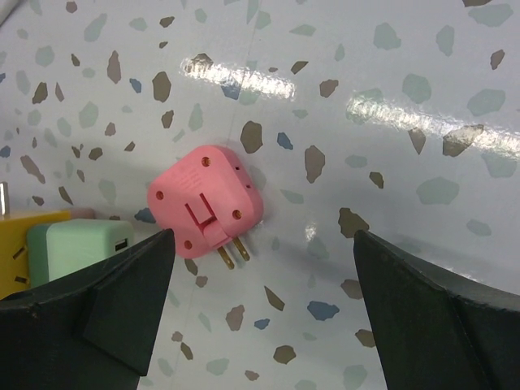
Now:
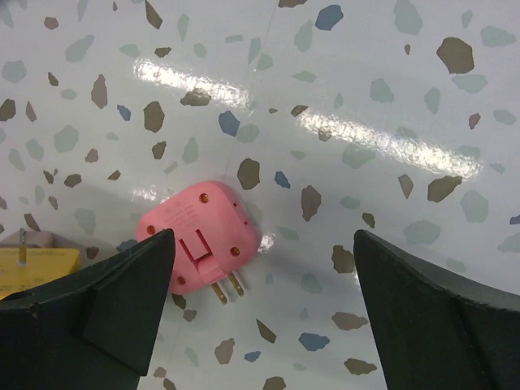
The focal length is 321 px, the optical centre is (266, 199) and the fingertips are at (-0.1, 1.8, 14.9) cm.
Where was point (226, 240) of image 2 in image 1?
[229, 203]
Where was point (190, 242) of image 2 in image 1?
[195, 206]
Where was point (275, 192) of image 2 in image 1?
[277, 154]
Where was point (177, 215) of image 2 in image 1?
[182, 180]
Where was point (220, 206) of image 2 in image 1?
[222, 170]
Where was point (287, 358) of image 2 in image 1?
[296, 327]
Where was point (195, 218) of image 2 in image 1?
[199, 182]
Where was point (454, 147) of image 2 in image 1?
[473, 92]
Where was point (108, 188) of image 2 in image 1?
[125, 159]
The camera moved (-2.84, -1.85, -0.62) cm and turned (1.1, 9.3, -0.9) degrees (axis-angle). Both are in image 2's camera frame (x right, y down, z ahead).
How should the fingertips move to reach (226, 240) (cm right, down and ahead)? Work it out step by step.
In image 1: (229, 203)
Lens distortion: small
With the camera's turn undone = (229, 203) rotated by (-1.1, -9.3, 0.9) degrees = (175, 208)
Disparity in x = 175 − 226 = -51 px
Pixels from centre = 175 − 266 = -91 px
Depth = (focal length × move right − pixels from centre × move ahead) ÷ disparity = (321 × (-2.84) − (-91) × (-0.62)) ÷ (-51) = (-911.64 − 56.42) ÷ (-51) = -968.06 ÷ (-51) = 19.0 cm
Right of the camera = (x − centre x) × depth ÷ focal length = (226 − 266) × 19.0 ÷ 321 = -2.4 cm
Down from the camera = (y − centre y) × depth ÷ focal length = (240 − 199) × 19.0 ÷ 321 = 2.4 cm
From the fingertips = (right, down, depth) − fingertips = (-2.4, 2.4, 19.0) − (-0.1, 1.8, 14.9) = (-2.3, 0.6, 4.1) cm
Between the fingers? no
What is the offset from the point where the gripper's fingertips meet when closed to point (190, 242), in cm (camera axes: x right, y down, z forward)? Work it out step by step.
In image 1: (195, 206)
Lens distortion: small
With the camera's turn undone = (195, 206) rotated by (-1.1, -9.3, 0.9) degrees = (138, 211)
Disparity in x = 138 − 190 = -52 px
Pixels from centre = 138 − 266 = -128 px
Depth = (focal length × move right − pixels from centre × move ahead) ÷ disparity = (321 × (-2.84) − (-128) × (-0.62)) ÷ (-52) = (-911.64 − 79.36) ÷ (-52) = -991 ÷ (-52) = 19.1 cm
Right of the camera = (x − centre x) × depth ÷ focal length = (190 − 266) × 19.1 ÷ 321 = -4.5 cm
Down from the camera = (y − centre y) × depth ÷ focal length = (242 − 199) × 19.1 ÷ 321 = 2.6 cm
From the fingertips = (right, down, depth) − fingertips = (-4.5, 2.6, 19.1) − (-0.1, 1.8, 14.9) = (-4.4, 0.8, 4.2) cm
Between the fingers? no
